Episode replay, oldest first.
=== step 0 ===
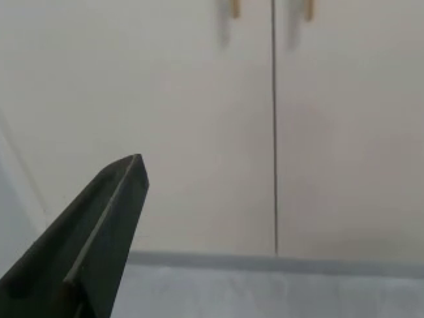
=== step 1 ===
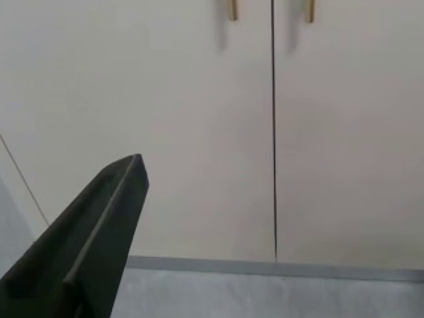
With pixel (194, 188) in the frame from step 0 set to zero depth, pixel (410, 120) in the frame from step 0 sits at -14.3 cm.
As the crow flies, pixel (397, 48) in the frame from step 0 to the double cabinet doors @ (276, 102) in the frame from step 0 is 15.6 cm.
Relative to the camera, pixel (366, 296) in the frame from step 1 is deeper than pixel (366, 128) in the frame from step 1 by 23.7 cm.
